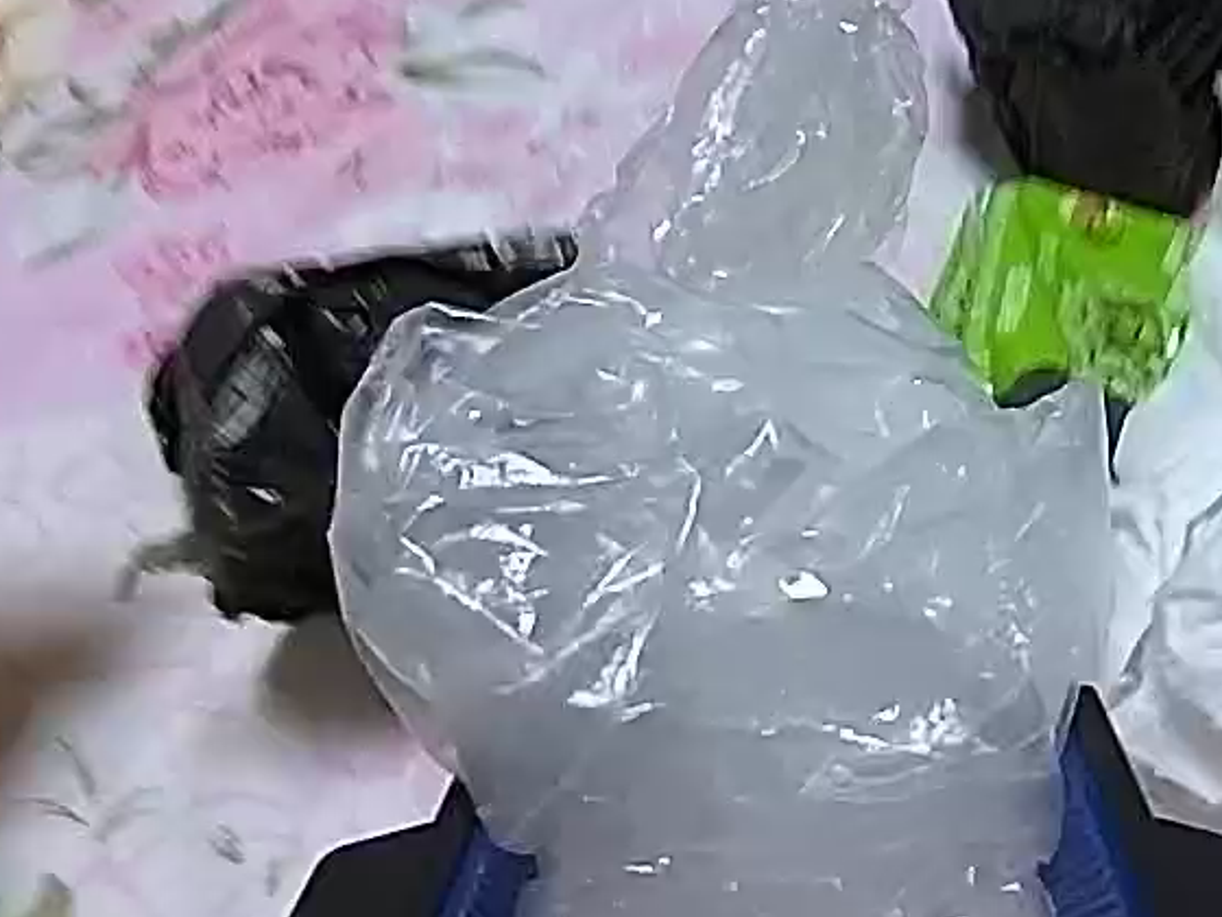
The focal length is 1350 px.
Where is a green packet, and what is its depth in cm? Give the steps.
Pixel: (1052, 276)
Edges: (945, 264), (1184, 331)
Span in the image = sqrt((1184 - 945)^2 + (331 - 264)^2) = 248 px
True span ≈ 3.7 cm
Distance from the camera = focal length * true span / span in the image = 1350 * 3.7 / 248 = 20.1 cm
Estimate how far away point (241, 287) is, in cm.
16.8
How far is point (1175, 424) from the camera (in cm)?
16.9
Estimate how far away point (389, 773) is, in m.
0.164
